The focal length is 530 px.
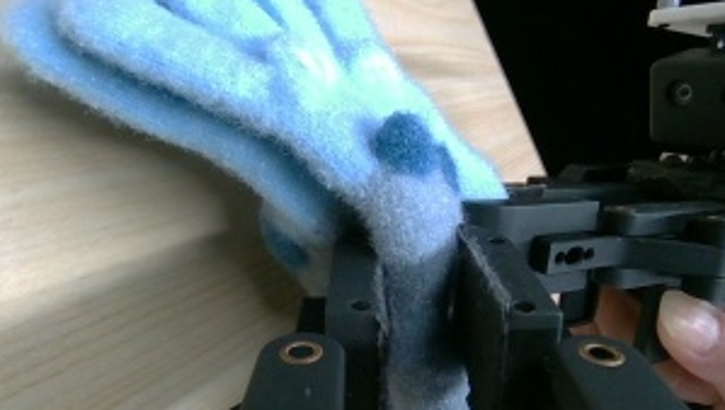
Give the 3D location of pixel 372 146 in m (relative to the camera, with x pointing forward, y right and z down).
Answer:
(0.094, 0.002, -0.010)

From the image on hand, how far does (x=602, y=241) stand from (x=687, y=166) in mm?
82

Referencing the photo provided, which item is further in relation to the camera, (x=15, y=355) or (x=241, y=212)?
(x=241, y=212)

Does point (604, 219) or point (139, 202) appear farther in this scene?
point (604, 219)

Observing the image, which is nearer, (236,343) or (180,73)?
(180,73)

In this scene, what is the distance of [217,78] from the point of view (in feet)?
0.266

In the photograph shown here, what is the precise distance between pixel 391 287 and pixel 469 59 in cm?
28.1

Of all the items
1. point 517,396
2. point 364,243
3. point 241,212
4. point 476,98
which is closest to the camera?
point 517,396

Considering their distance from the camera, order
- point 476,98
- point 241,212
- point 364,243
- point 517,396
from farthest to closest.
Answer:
point 476,98, point 241,212, point 364,243, point 517,396

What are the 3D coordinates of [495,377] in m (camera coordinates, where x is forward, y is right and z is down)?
(0.071, 0.019, 0.024)

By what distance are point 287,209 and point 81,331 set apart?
4.0 cm

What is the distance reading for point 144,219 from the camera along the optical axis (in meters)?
0.106

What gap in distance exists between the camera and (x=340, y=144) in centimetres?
9.0

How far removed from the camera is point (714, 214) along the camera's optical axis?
13.5cm

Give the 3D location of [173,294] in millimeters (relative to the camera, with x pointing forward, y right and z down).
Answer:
(104, -38, 18)

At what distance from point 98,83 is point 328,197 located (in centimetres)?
4.0

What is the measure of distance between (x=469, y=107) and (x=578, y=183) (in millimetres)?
142

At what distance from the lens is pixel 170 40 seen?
0.264 feet

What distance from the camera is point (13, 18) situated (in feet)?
0.249

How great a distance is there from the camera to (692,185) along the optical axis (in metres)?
0.165

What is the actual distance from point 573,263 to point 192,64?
10.0 cm

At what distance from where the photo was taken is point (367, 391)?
74 millimetres

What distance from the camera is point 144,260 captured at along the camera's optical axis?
102 mm
